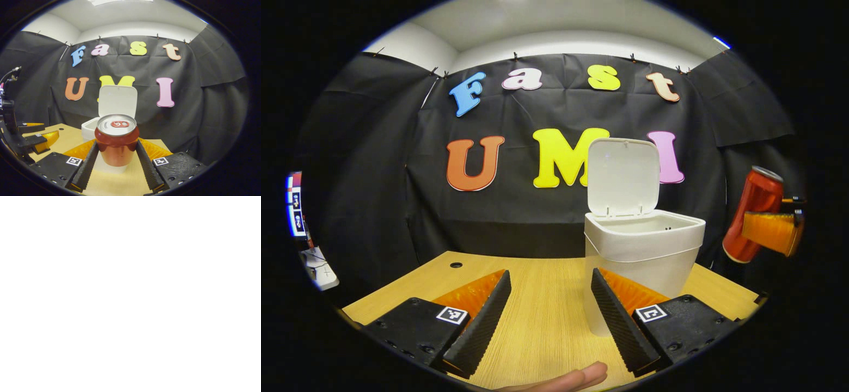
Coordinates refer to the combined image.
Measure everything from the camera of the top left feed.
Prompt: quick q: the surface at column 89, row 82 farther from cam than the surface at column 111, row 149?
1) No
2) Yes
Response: 2) Yes

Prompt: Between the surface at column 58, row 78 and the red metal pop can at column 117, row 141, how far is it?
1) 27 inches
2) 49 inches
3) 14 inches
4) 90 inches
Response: 2) 49 inches

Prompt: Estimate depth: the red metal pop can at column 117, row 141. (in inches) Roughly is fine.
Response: 4 inches

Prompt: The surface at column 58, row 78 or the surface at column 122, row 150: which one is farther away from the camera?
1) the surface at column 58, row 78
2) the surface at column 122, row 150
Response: 1) the surface at column 58, row 78

